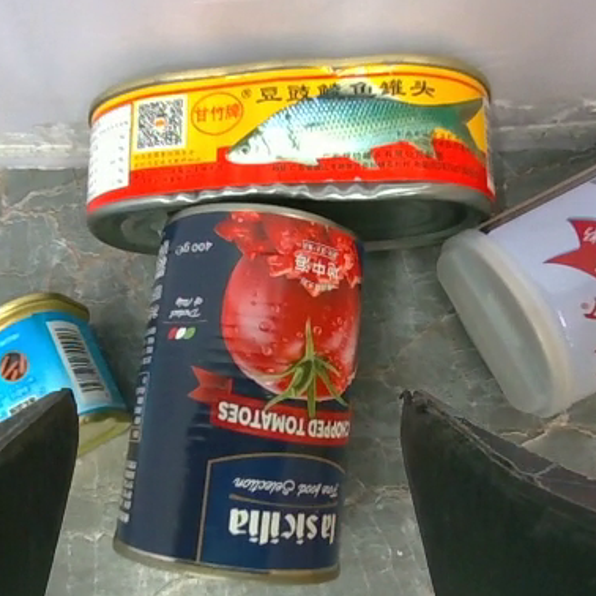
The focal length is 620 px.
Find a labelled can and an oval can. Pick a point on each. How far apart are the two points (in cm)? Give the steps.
Labelled can: at (232, 491), depth ≈ 17.1 cm
Oval can: at (376, 142), depth ≈ 18.8 cm
Offset in the image plane ≈ 11.1 cm
Depth offset = 18.8 - 17.1 = 1.7 cm
Distance = sqrt(offset in the image plane^2 + depth offset^2) = sqrt(11.1^2 + 1.7^2) = 11.2 cm
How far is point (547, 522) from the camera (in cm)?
7.9
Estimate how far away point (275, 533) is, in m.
0.17
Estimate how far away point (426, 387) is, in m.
0.24
